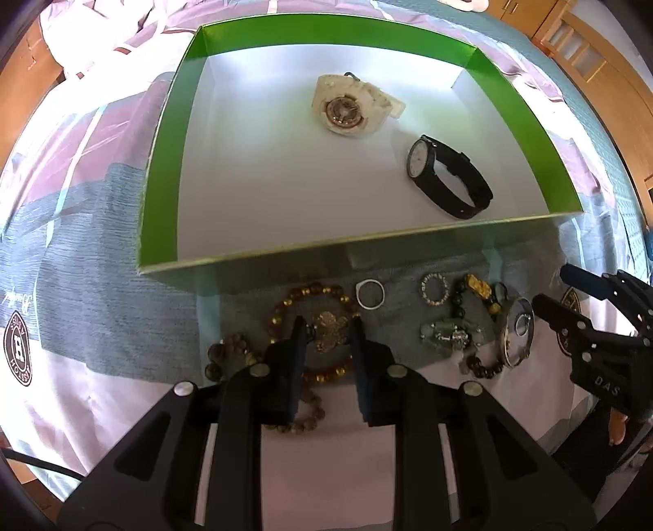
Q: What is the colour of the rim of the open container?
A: Green.
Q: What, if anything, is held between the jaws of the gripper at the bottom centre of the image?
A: Nothing appears to be held.
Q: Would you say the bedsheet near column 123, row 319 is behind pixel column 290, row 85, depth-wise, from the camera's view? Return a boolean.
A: false
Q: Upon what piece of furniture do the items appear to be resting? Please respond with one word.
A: Bed
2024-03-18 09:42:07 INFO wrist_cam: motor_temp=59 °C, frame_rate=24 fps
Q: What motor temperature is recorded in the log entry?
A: The recorded motor temperature is 59 °C.
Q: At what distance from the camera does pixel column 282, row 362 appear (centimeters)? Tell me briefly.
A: Its depth is about 8.4 cm.
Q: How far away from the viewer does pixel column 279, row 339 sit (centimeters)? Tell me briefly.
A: Roughly 13.7 cm from the viewpoint.
